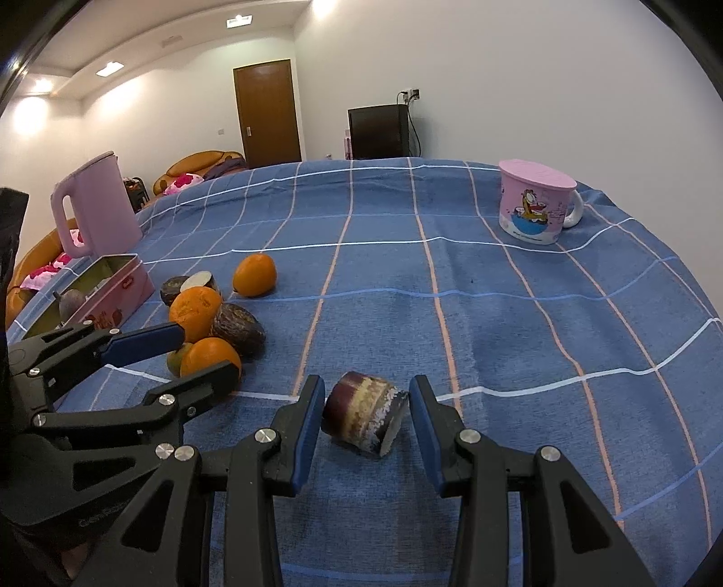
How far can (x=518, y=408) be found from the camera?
0.129 meters

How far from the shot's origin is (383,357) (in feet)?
0.537

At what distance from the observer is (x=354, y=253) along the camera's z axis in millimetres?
268

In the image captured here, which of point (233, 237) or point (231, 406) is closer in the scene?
point (231, 406)

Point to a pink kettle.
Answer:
(93, 205)

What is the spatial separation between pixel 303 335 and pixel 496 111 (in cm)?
124.5

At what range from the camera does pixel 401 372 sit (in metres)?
0.155

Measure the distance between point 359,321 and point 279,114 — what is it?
4499 millimetres

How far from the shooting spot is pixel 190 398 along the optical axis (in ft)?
0.311

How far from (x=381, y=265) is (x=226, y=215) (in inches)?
12.05

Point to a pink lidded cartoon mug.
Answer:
[535,205]

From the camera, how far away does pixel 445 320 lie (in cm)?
18.2

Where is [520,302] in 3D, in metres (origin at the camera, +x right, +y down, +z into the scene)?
(0.124, -0.007, 0.197)

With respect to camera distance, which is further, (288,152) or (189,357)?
(288,152)

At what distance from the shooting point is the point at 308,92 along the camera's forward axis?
2.818m

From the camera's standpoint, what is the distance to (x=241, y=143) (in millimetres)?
3279

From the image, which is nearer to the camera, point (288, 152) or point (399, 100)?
point (399, 100)

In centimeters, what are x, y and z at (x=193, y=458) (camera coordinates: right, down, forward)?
(-5.0, 4.3, 6.0)

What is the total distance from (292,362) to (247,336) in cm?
3.2
